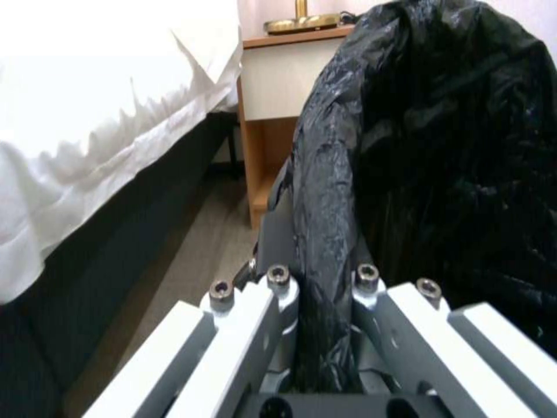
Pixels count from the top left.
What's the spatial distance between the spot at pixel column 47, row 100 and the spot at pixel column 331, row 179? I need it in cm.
28.0
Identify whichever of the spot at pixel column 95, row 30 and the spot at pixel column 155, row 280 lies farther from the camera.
spot at pixel column 155, row 280
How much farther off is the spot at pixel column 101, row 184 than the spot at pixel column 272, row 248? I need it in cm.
21.9
